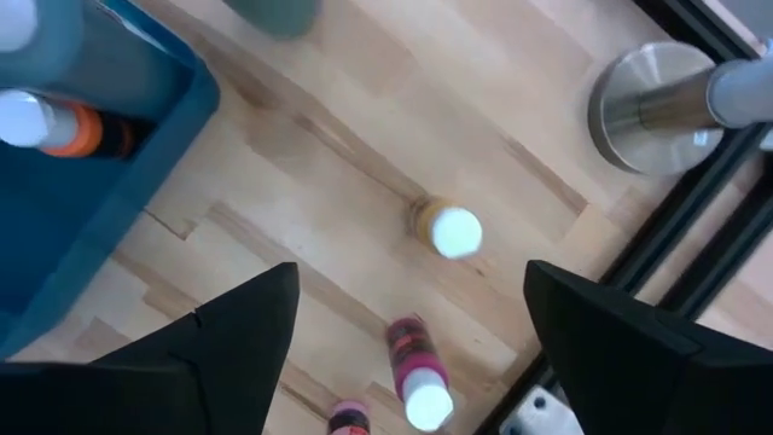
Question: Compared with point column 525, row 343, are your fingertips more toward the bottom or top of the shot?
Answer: top

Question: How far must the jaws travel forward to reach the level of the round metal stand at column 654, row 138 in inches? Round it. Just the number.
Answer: 8

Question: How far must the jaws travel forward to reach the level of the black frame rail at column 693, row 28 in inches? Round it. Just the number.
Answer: 9

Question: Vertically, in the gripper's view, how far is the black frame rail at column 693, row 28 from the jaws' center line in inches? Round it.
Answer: 3 up

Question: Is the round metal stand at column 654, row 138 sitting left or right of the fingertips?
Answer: right

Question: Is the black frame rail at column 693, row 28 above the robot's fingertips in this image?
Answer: yes

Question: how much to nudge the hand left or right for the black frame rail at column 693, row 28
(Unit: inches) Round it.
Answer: 9 right

